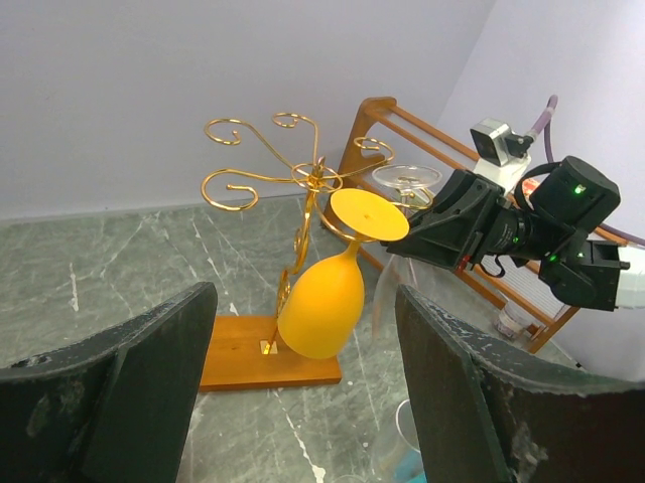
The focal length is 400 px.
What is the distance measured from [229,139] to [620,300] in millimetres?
696

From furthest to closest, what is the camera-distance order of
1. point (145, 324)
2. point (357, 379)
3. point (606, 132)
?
point (606, 132), point (357, 379), point (145, 324)

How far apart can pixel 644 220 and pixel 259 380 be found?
0.73 meters

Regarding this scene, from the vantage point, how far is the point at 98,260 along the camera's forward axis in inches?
26.19

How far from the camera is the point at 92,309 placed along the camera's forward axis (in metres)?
0.59

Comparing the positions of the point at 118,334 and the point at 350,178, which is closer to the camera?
the point at 118,334

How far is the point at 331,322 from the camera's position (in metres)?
0.39

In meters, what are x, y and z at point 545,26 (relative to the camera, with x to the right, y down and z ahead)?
(0.464, -0.451, 0.807)

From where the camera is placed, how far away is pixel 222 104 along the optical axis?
0.74m

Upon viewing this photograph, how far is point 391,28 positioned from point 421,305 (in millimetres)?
830

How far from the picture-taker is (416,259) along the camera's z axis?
0.42m

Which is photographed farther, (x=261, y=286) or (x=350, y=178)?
(x=350, y=178)

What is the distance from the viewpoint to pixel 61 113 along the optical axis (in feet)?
2.05

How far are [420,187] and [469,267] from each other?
0.11m

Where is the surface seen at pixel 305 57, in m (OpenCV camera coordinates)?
(-0.030, -0.362, 0.762)

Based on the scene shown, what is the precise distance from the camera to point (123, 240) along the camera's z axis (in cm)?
71.3

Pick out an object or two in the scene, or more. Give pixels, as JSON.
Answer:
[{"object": "rack", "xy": [263, 181]}]

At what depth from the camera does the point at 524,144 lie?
0.39 metres
